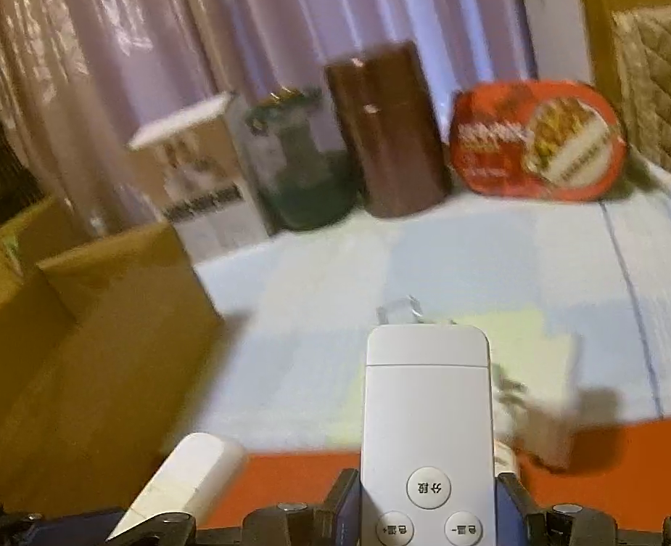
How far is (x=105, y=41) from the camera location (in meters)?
1.558

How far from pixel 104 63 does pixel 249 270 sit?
135.4cm

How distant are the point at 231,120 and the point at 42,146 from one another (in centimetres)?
159.3

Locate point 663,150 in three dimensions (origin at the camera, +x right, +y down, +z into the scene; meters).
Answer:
(0.377, -0.159, 0.551)

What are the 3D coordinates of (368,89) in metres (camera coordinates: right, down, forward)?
(0.031, -0.202, 0.576)

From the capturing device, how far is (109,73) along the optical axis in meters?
1.619

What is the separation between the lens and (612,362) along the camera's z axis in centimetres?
34.3

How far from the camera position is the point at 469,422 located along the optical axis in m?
0.135

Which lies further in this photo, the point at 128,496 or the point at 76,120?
the point at 76,120

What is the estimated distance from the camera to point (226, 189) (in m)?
0.668

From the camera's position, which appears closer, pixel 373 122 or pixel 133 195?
pixel 373 122

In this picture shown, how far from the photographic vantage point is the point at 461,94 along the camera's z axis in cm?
59.2

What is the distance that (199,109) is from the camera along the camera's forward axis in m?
0.671

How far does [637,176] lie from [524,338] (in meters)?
0.280

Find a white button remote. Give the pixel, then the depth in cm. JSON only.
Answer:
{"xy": [427, 433], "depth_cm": 13.5}

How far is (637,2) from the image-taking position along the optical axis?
1.725 ft

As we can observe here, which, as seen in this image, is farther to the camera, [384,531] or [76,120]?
[76,120]

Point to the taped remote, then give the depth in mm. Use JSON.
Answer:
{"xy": [183, 480], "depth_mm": 222}

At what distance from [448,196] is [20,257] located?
3.480 feet
